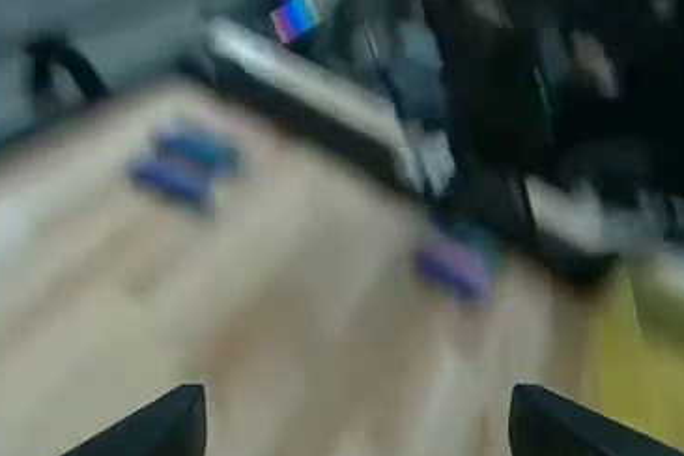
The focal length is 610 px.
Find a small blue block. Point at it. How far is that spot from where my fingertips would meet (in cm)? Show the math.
Where the fingertips would meet: at (364, 415), depth ≈ 11.0 cm
Small blue block: at (165, 176), depth ≈ 55.0 cm
Ahead = object depth − fingertip depth = 55.0 − 11.0 = 44.0 cm
Right of the fingertips ≈ -14.0 cm
Down from the fingertips ≈ -14.0 cm
Total distance = √(ahead² + right² + down²) = √(44.0² + (-14.0)² + (-14.0)²) = 48.2 cm
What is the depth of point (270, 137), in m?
0.681
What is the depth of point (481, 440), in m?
0.467
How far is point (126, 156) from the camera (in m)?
0.571
